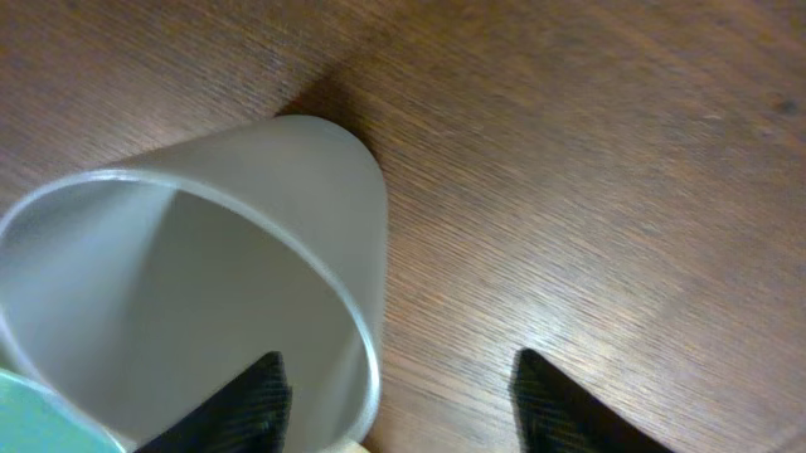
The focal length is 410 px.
(1) The cup near 194,256: how far in front of the fingers, along the direction the hand points? A rough figure will do. Spell it out.
Solution: four centimetres
(2) The gripper must shift which way to line up with the cup near 194,256, left or right?
Solution: left
